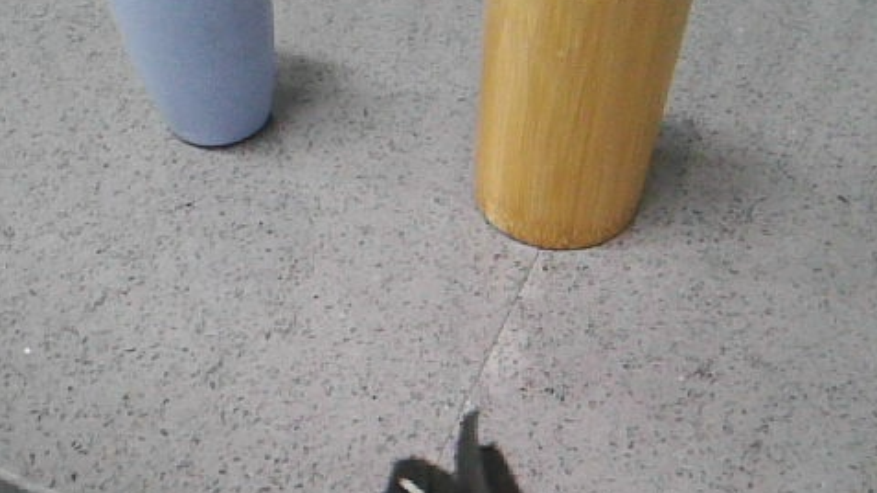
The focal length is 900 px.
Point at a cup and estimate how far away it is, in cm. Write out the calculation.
Pixel: (192, 11)
Endpoints: (117, 23), (271, 8)
Size in the image = sqrt((271 - 117)^2 + (23 - 8)^2) = 155 px
Physical size ≈ 6.9 cm
Depth = focal length * physical size / size in the image = 900 * 6.9 / 155 = 40.1 cm
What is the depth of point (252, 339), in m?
0.383
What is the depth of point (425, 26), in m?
0.545
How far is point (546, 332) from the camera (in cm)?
38.6
